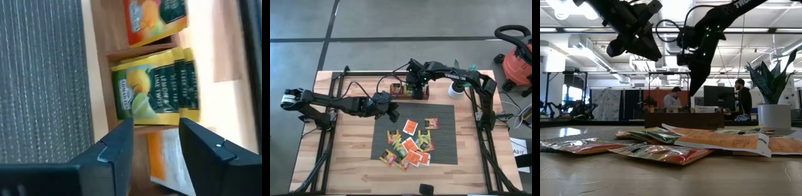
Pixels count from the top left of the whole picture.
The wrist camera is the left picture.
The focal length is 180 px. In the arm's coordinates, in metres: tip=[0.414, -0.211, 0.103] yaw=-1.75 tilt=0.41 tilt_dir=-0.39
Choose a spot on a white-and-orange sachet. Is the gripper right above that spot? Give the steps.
White-and-orange sachet: pixel (169, 158)
Where the gripper would land: (147, 119)
Offset right in the image: about 0.024 m
Offset up in the image: about -0.041 m
Image right, in the arm's axes = (cos(yaw), sin(yaw)) = (cos(-1.75), sin(-1.75)) = (-0.178, -0.984)
Image up, in the arm's axes = (-sin(yaw), cos(yaw)) = (0.984, -0.178)
Move = offset right * image right + offset up * image up = 0.024 * (-0.178, -0.984) + (-0.041) * (0.984, -0.178) = (-0.045, -0.016) m
New position = tip + move = (0.414, -0.211) + (-0.045, -0.016) = (0.369, -0.227) m
Distance to move = sqrt((-0.045)^2 + (-0.016)^2) = 0.048 m
Lined up (within 0.02 m)? 0.048 >= 0.02, so no
